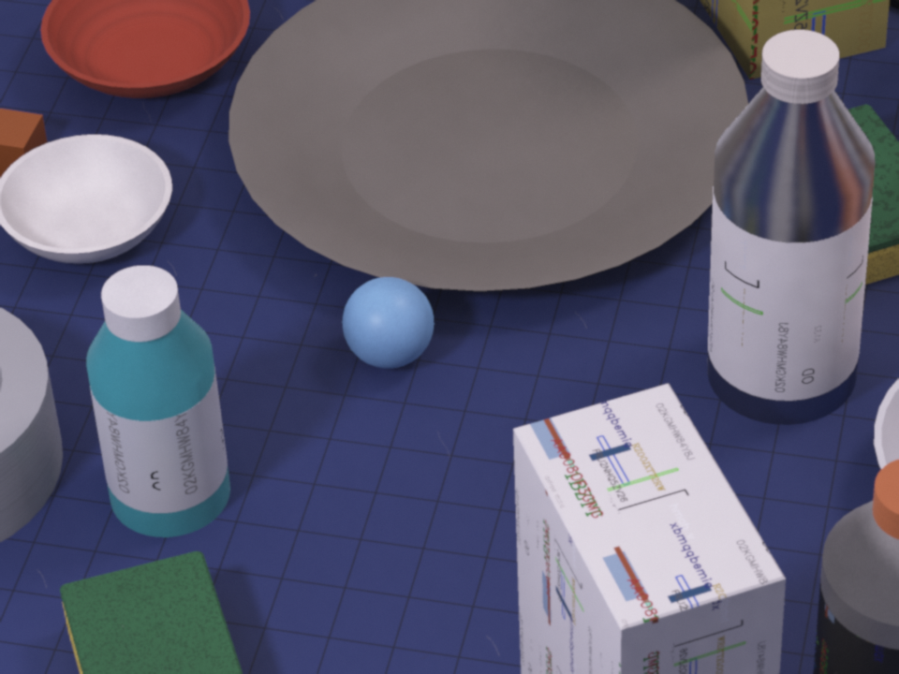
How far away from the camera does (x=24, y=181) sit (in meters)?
1.358

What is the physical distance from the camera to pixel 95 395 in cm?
117.6

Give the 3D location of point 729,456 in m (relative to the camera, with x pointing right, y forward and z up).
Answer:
(0.118, 1.239, -0.051)

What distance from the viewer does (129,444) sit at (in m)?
1.181

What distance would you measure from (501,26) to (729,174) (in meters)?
0.290

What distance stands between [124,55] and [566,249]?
265 mm

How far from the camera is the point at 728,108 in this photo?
1370 millimetres

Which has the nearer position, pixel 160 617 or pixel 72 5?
pixel 160 617

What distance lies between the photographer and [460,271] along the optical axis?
1303mm

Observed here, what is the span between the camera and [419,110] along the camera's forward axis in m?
1.403

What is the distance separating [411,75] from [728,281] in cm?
27.1

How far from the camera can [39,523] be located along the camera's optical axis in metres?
1.226

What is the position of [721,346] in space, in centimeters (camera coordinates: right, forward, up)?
(11.5, 124.1, -0.4)

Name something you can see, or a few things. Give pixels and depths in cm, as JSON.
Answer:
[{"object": "bottle", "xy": [789, 241], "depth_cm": 117.7}, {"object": "ball", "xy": [388, 322], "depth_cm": 125.6}]

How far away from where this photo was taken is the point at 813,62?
1.146 metres

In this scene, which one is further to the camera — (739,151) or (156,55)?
(156,55)

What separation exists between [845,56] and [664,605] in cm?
51.7
